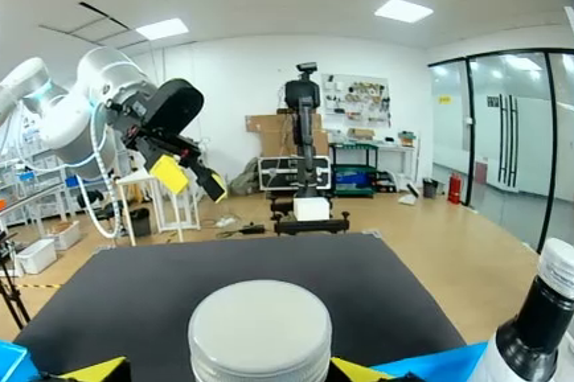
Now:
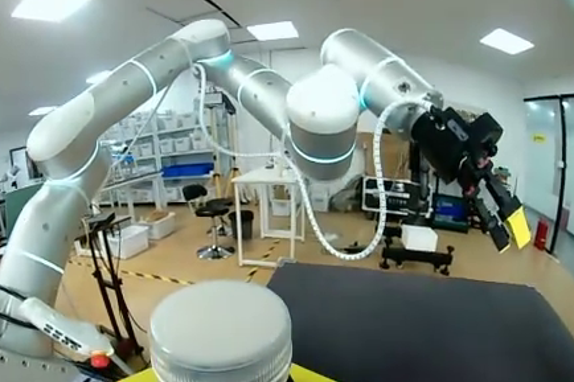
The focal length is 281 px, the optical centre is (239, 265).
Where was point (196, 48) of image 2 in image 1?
[18, 88]
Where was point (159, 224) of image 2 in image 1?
[64, 234]
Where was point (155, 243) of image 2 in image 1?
[63, 254]
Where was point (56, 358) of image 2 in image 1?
out of view
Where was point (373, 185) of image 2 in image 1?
[267, 165]
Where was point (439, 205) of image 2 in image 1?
[341, 175]
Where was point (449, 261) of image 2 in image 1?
[346, 226]
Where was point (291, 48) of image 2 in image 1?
[183, 43]
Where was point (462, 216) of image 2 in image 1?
[365, 182]
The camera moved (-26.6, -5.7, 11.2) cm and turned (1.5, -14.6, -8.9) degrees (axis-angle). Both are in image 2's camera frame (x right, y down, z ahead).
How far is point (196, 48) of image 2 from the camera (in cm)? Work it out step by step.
In image 1: (18, 88)
Lens distortion: too large to triangulate
Estimated depth: about 44.3 cm
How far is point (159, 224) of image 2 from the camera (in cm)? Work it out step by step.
In image 1: (64, 234)
Lens distortion: too large to triangulate
Estimated depth: about 299.4 cm
